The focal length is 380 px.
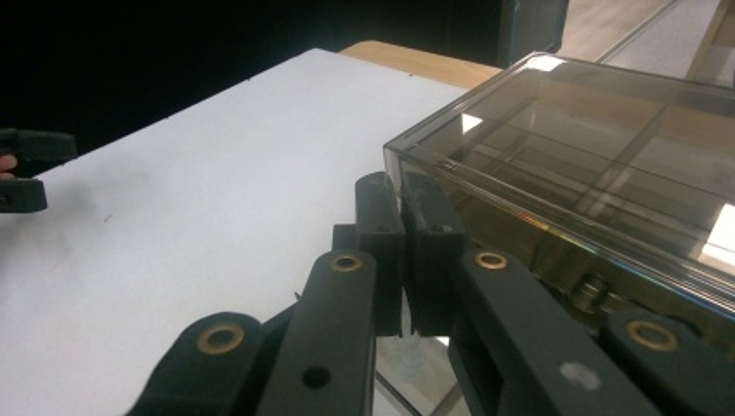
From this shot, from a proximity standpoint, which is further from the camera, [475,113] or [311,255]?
[311,255]

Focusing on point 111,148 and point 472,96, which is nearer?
point 472,96

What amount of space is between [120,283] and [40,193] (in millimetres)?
84

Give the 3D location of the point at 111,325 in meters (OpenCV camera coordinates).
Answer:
(-0.173, 0.079, 0.254)

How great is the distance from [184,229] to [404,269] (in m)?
0.278

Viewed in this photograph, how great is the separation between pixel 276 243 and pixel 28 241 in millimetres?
239

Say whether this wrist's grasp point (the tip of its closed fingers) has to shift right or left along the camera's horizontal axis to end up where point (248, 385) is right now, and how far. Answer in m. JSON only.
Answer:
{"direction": "left", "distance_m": 0.026}

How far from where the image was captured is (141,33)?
0.699 meters

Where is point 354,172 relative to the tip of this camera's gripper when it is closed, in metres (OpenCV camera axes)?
(-0.019, -0.041, 0.226)

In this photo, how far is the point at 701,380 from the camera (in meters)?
0.050

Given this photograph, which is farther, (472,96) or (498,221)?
(472,96)

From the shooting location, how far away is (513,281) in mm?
68

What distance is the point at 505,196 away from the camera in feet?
0.468

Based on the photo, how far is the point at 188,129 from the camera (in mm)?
451

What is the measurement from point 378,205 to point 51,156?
383 millimetres

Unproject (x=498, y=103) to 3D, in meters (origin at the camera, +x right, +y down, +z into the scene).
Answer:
(0.073, -0.058, 0.206)

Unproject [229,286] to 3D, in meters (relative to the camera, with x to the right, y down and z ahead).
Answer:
(-0.096, 0.055, 0.264)

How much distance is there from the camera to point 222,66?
0.827 m

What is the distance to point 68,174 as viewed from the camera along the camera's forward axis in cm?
41.2

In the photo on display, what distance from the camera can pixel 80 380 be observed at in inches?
8.93

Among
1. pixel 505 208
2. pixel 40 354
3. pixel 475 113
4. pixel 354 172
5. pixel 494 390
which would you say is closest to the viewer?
pixel 494 390

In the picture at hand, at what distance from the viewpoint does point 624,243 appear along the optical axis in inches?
4.72

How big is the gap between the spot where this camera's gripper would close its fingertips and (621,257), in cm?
7.2

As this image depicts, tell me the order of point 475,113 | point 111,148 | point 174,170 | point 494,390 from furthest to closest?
point 111,148 > point 174,170 > point 475,113 > point 494,390

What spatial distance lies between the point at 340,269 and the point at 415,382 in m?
0.149

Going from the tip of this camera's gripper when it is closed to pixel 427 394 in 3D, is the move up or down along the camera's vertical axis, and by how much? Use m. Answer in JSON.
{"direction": "down", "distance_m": 0.087}

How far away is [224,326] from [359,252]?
3.0 cm
